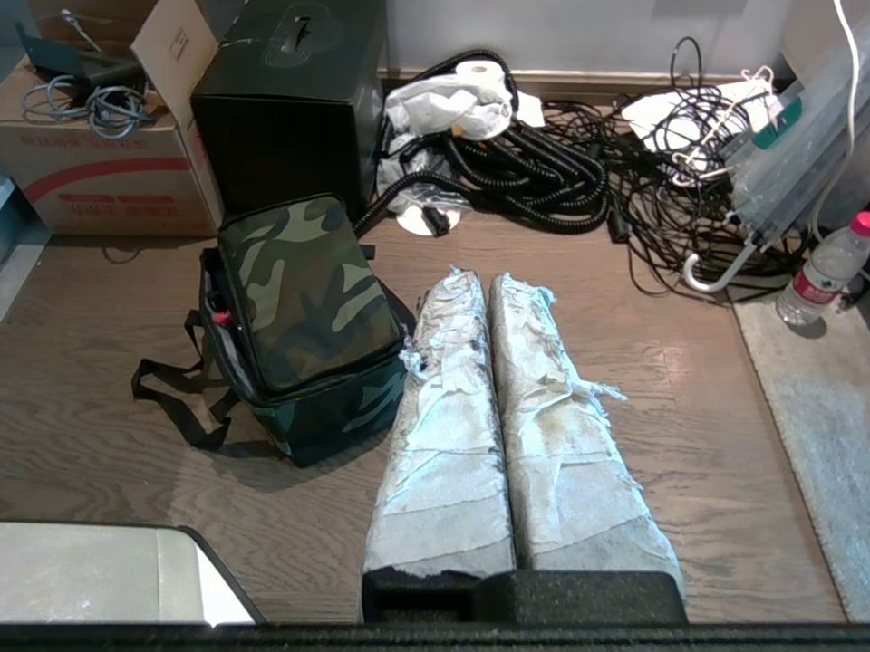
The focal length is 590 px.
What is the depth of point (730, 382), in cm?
88.2
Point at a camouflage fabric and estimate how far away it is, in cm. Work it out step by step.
Location: (309, 295)
Endpoints: (243, 313), (365, 262)
Apparent size = √((365 − 243)² + (313 − 262)²) = 132 px
Actual size ≈ 16.8 cm
Depth = focal length × actual size / apparent size = 590 × 16.8 / 132 = 75.1 cm
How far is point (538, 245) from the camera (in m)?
1.049
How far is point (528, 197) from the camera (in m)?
1.080
